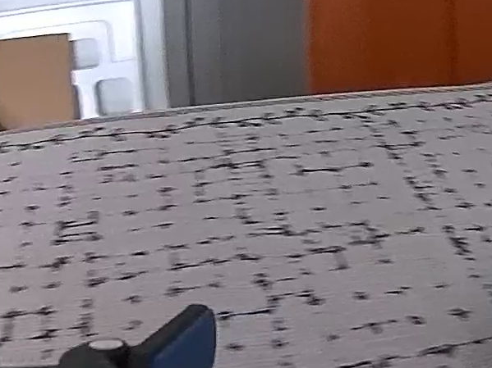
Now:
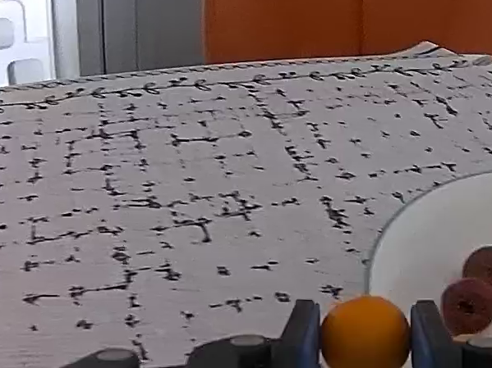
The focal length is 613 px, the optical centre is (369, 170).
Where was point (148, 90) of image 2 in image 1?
[267, 120]
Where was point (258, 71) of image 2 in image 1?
[369, 101]
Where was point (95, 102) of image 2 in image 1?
[216, 131]
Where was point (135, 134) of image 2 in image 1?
[260, 163]
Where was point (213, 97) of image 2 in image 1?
[330, 127]
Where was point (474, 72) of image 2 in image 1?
out of view
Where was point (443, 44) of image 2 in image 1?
out of view
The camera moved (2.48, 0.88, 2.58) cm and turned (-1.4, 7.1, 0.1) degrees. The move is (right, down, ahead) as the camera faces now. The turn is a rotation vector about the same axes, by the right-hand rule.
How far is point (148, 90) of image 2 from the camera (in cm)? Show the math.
Same point in image 1: (267, 120)
Lens distortion: too large to triangulate
Depth by eye ~ 41.6 cm
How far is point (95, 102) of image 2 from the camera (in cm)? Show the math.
Same point in image 1: (216, 131)
Lens distortion: too large to triangulate
Depth by eye ~ 39.3 cm
